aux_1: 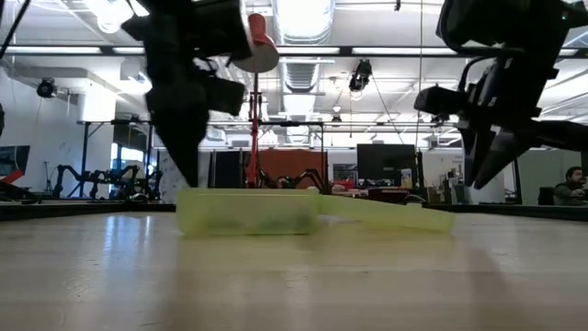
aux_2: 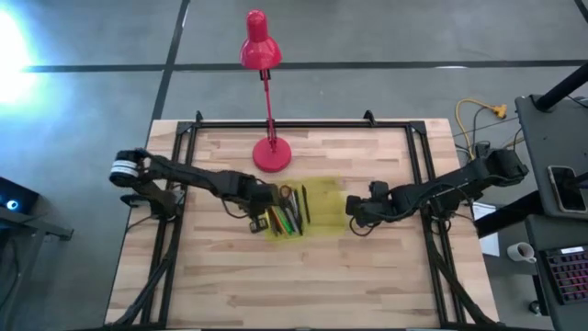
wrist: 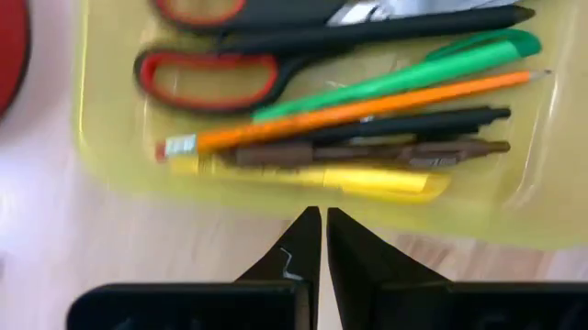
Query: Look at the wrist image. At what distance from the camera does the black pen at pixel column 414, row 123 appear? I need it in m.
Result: about 0.137 meters
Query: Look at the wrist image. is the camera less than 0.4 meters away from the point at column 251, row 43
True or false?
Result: true
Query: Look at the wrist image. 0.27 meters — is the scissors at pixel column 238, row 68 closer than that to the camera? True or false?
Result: true
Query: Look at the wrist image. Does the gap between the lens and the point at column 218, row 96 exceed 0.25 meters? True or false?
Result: false
